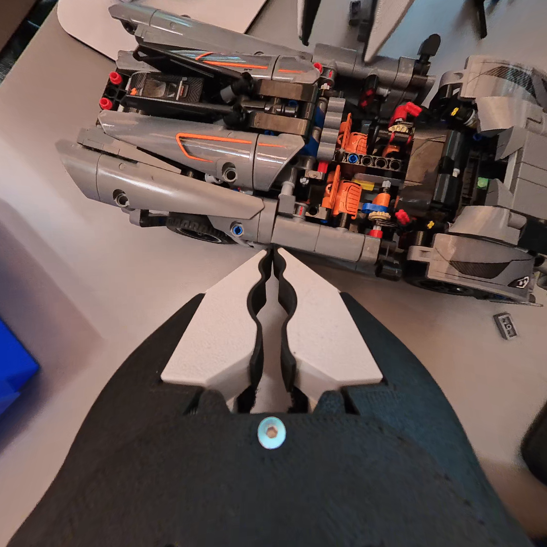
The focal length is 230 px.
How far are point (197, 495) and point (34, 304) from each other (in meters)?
0.236

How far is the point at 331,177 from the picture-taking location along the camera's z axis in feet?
0.433

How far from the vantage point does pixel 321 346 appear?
0.239 ft

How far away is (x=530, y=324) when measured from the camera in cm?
15.4

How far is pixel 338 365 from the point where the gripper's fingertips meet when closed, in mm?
96

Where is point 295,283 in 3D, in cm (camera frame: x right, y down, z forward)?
(1.0, 0.4, 10.1)

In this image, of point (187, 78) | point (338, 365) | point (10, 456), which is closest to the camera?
point (338, 365)

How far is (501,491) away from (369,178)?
21.7cm

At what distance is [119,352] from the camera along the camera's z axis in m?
0.179

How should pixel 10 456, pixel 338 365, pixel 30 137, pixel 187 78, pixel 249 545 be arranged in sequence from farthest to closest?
pixel 30 137, pixel 10 456, pixel 187 78, pixel 338 365, pixel 249 545

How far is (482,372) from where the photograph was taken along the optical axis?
0.155 meters

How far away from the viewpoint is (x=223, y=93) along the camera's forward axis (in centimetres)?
11.1

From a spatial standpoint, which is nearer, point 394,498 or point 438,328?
point 394,498

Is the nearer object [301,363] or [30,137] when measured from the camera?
[301,363]

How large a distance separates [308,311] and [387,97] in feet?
0.463

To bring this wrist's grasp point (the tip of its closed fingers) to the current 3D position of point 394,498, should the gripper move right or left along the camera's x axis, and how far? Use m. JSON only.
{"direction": "right", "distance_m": 0.021}

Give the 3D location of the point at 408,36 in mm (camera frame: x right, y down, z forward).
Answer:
(104, -184, 178)

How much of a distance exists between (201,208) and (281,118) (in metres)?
0.059

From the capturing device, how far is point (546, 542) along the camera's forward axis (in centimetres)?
14.3

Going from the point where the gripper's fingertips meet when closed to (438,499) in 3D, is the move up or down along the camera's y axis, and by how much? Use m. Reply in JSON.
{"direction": "down", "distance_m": 0.055}

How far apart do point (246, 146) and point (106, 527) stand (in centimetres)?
12.6

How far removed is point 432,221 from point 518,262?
4.7 centimetres

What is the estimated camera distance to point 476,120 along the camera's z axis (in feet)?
0.401

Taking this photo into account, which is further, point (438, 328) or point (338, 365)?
point (438, 328)

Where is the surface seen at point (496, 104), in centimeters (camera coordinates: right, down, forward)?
(11.4, -8.6, 11.7)

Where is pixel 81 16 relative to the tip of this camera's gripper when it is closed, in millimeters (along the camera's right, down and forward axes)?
(-169, -211, 50)

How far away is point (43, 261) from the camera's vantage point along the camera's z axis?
0.626 ft
